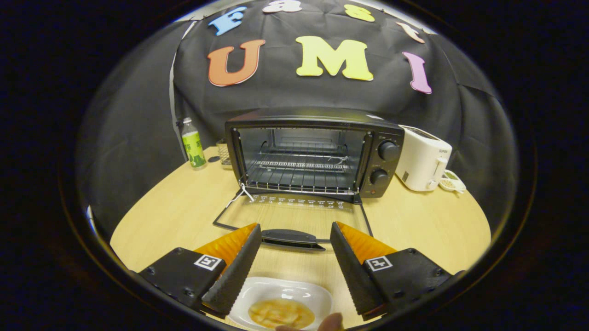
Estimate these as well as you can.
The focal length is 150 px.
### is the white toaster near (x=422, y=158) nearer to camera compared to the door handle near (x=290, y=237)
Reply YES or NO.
NO

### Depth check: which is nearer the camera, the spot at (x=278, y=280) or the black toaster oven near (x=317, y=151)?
The nearer one is the spot at (x=278, y=280).

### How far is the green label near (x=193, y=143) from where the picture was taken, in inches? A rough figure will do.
Roughly 16 in from the viewpoint.

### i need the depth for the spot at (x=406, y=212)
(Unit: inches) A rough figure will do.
11 in.

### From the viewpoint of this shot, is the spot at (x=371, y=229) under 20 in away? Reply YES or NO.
YES

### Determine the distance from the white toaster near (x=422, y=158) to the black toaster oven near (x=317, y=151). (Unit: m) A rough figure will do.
Around 0.32 m.

